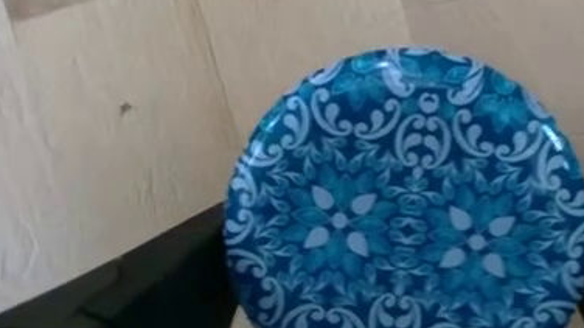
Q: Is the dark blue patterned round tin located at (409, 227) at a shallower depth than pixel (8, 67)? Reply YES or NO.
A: YES
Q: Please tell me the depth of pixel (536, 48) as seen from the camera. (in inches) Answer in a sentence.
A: Relative to the camera, pixel (536, 48) sits at a depth of 4in.
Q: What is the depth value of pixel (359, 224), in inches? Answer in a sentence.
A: From where the picture was taken, pixel (359, 224) is about 3in away.
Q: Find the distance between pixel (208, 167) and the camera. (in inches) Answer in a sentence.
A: Pixel (208, 167) sits 5in from the camera.
